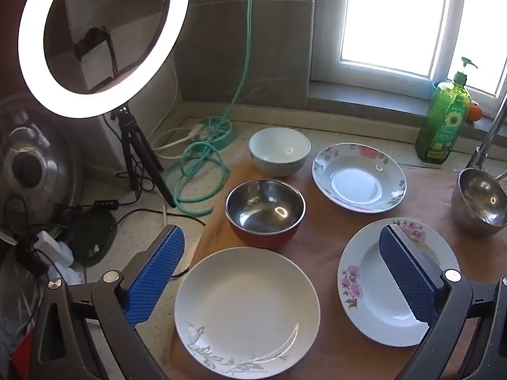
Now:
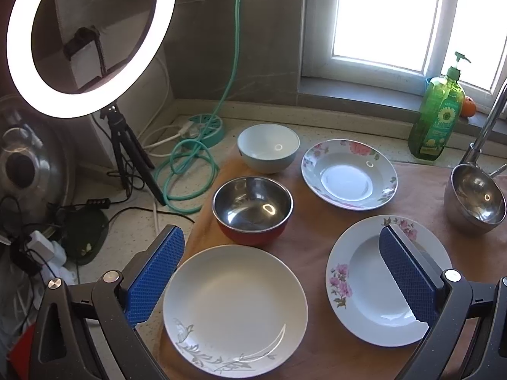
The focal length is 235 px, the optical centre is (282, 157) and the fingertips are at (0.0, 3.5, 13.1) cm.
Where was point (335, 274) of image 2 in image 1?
[347, 276]
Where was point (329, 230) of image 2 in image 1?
[340, 233]
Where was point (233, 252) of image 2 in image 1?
[246, 254]
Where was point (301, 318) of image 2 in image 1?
[313, 320]
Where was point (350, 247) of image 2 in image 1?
[361, 249]
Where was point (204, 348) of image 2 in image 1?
[216, 349]
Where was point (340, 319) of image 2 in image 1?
[352, 320]
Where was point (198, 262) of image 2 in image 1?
[210, 264]
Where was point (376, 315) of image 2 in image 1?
[388, 315]
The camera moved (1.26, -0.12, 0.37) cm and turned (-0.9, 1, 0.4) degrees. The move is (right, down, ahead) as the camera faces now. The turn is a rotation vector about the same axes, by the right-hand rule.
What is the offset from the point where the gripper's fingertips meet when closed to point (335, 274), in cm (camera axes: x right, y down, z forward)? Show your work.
In image 1: (347, 276)
Lens distortion: too large to triangulate
Estimated depth ≈ 27.3 cm
Right of the camera ≈ 6.9 cm
Down from the camera ≈ 15.2 cm
From the fingertips = (right, down, depth) - fingertips = (6.9, 15.2, 27.3) - (0.0, 3.5, 13.1) = (6.9, 11.7, 14.2) cm
Is that point where the fingertips would close? no
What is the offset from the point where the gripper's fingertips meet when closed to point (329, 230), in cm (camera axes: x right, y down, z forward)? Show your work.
In image 1: (340, 233)
Lens distortion: small
Corrected for the turn = (340, 233) rotated by (0.9, -1, -0.4) degrees = (336, 228)
Parallax in x = 336 - 329 = 7 px, too small to triangulate
Estimated depth ≈ 34.7 cm
Right of the camera ≈ 7.2 cm
Down from the camera ≈ 11.3 cm
From the fingertips = (right, down, depth) - fingertips = (7.2, 11.3, 34.7) - (0.0, 3.5, 13.1) = (7.2, 7.8, 21.6) cm
Is that point where the fingertips would close? no
